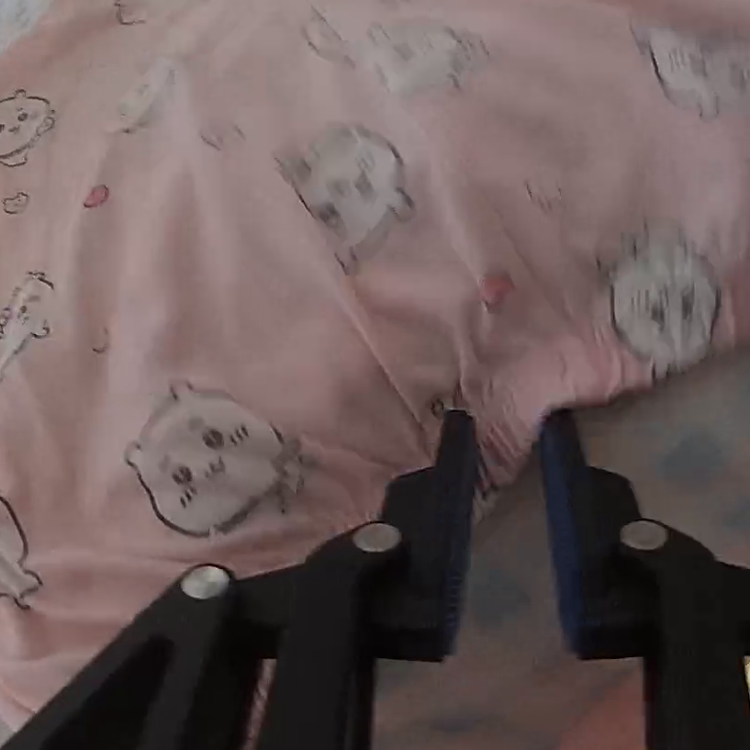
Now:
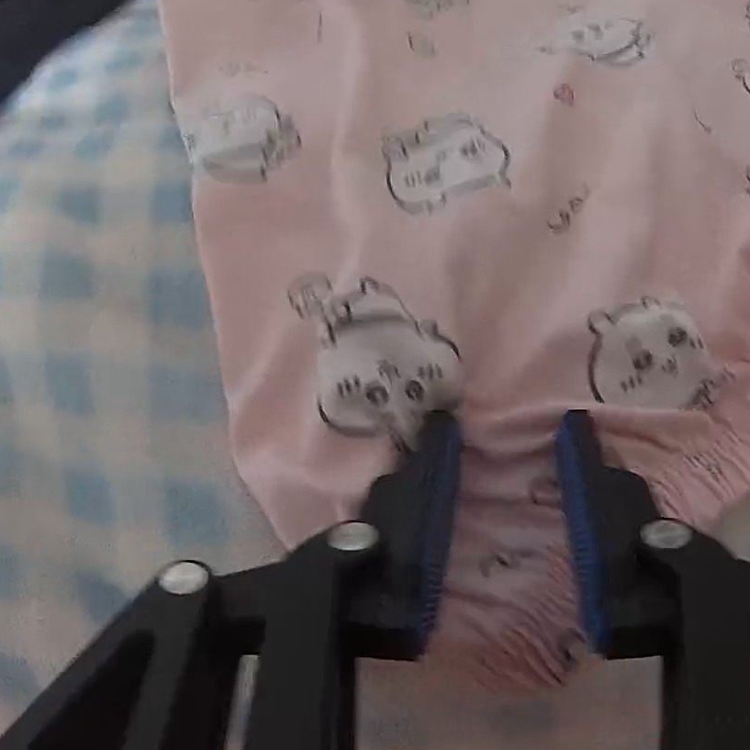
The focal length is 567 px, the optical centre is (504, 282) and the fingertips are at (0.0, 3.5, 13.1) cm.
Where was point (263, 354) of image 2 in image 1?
out of view
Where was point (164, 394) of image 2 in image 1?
out of view
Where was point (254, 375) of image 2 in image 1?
out of view
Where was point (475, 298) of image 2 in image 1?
[43, 465]
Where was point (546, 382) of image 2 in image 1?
[119, 528]
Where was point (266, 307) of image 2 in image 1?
out of view
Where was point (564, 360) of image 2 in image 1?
[125, 499]
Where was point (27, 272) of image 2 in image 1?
out of view
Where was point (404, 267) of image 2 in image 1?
out of view
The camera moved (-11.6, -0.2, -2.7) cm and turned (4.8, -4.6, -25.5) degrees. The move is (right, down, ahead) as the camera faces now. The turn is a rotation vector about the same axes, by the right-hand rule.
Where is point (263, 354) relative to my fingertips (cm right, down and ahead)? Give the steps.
In image 1: out of view, so can't triangulate
Depth by eye ≈ 11.9 cm
Right of the camera ≈ -5.4 cm
Down from the camera ≈ 1.6 cm
From the fingertips = (right, down, depth) − fingertips = (-5.4, 1.6, 11.9) − (0.0, 3.5, 13.1) = (-5.4, -1.9, -1.2) cm
Would the fingertips close on that exact spot? no
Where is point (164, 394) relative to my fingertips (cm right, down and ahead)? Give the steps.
In image 1: out of view, so can't triangulate
Depth by eye ≈ 11.6 cm
Right of the camera ≈ -8.1 cm
Down from the camera ≈ 2.7 cm
From the fingertips = (right, down, depth) − fingertips = (-8.1, 2.7, 11.6) − (0.0, 3.5, 13.1) = (-8.1, -0.8, -1.5) cm
Would the fingertips close on that exact spot? no
